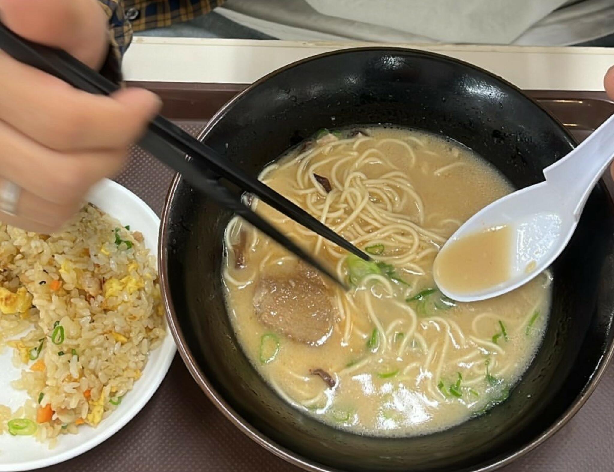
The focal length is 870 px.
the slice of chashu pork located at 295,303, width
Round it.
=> approx. 4 cm
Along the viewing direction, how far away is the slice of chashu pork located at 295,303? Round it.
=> approx. 46 cm
